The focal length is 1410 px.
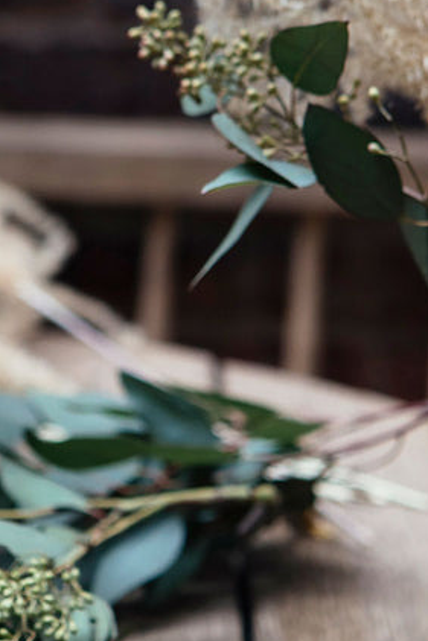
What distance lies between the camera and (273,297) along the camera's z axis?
2.26 m

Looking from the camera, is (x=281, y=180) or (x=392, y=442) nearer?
(x=281, y=180)

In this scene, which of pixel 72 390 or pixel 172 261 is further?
pixel 172 261

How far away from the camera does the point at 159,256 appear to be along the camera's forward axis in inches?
73.3

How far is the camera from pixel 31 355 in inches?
60.2

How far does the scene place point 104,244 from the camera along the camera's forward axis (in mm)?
2187

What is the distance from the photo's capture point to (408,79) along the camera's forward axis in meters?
0.77

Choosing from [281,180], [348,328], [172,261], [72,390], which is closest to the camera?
[281,180]

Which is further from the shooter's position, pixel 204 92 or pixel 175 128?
pixel 175 128

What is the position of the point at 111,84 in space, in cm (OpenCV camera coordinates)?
(-16, -36, 217)

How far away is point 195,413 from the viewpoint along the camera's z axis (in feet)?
3.28

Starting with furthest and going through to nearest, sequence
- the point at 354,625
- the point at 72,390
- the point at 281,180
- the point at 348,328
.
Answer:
the point at 348,328, the point at 72,390, the point at 354,625, the point at 281,180

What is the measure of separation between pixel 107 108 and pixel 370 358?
1.88 ft

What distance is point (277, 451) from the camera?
103cm

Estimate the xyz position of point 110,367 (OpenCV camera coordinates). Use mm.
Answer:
(-112, 51, 1521)

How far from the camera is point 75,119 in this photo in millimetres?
2111

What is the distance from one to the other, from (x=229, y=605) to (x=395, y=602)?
12cm

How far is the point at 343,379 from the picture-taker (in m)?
2.27

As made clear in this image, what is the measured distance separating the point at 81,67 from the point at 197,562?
4.42 ft

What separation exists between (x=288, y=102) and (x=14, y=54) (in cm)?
142

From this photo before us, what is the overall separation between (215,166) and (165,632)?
3.36 ft

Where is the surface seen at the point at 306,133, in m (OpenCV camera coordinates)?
(0.05, -0.09, 0.71)

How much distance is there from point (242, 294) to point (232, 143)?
4.99ft
